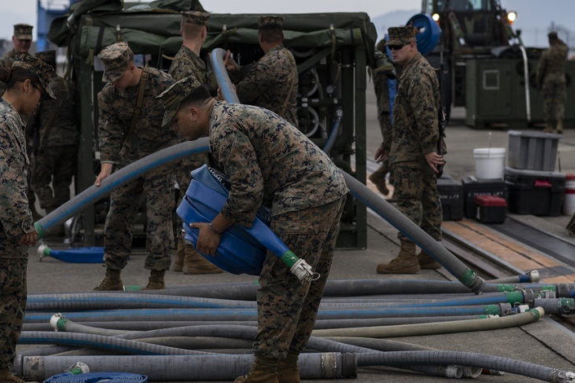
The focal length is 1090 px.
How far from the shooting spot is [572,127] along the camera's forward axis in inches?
945

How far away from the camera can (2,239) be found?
18.5 ft

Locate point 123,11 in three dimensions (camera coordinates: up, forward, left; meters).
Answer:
(1.66, 10.05, 1.51)

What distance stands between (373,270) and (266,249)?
3.81m

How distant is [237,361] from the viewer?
238 inches

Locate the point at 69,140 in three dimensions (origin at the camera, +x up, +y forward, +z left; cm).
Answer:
(50, 1079, 215)

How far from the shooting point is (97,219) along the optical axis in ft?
34.1

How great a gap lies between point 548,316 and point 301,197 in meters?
2.88

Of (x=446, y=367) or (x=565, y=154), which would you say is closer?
(x=446, y=367)

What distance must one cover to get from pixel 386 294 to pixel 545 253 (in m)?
2.63

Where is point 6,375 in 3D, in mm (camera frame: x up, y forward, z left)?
(-974, 5783, 1490)

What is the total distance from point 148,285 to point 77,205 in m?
1.04

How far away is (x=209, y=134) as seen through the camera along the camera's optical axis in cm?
547

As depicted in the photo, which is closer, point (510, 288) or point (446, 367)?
point (446, 367)

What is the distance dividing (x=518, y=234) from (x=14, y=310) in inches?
259

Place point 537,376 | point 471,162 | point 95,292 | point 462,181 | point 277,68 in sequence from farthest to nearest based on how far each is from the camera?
point 471,162 > point 462,181 > point 277,68 > point 95,292 > point 537,376

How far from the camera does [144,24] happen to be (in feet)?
32.4

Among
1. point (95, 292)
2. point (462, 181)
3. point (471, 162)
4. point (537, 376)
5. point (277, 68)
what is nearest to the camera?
point (537, 376)

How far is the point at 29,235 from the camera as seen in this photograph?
5603mm

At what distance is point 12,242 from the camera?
559cm

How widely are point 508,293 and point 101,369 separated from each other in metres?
3.02

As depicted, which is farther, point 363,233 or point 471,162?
point 471,162

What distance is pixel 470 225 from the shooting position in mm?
11624
